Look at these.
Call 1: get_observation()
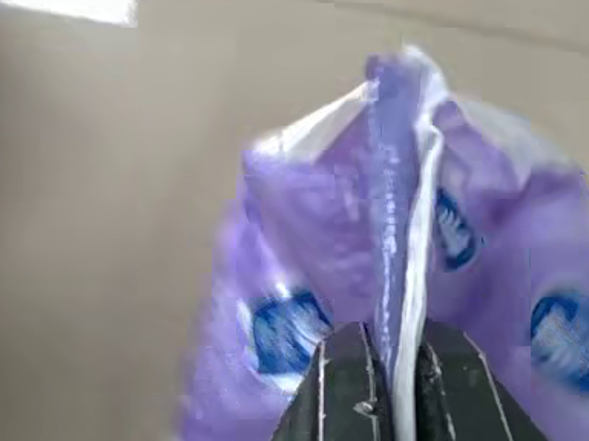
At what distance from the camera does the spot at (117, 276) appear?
about 17.0 centimeters

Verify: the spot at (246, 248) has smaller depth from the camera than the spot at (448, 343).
no

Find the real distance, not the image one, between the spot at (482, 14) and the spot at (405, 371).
about 22.4 centimeters

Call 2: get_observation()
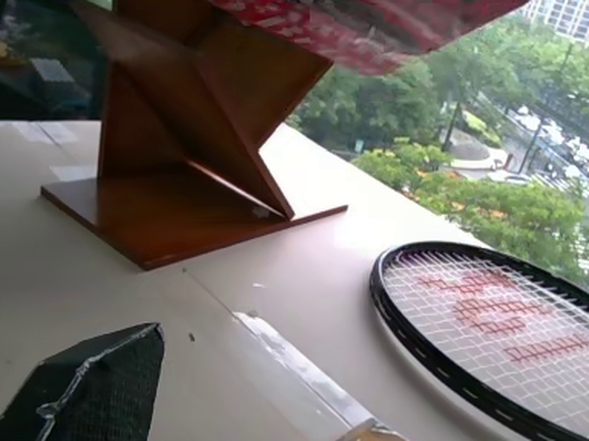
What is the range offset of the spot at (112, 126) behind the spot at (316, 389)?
about 21.1 centimeters

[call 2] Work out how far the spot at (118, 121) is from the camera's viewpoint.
about 61.1 centimeters

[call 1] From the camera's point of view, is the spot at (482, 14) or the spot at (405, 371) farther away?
the spot at (482, 14)

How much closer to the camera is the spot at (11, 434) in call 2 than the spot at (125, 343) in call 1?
9.3 centimeters

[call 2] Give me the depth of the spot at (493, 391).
about 39.5 centimeters

